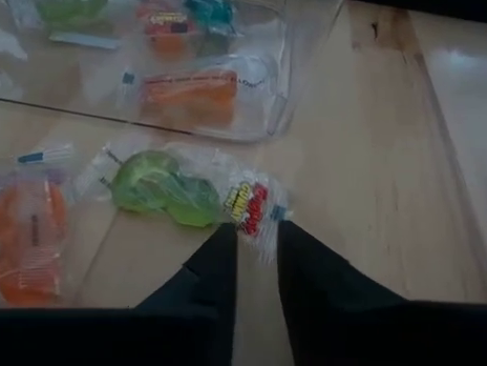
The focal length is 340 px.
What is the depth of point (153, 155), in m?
0.143
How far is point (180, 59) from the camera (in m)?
0.186
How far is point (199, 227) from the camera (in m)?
0.123
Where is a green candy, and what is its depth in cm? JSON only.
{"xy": [151, 187], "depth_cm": 13.1}
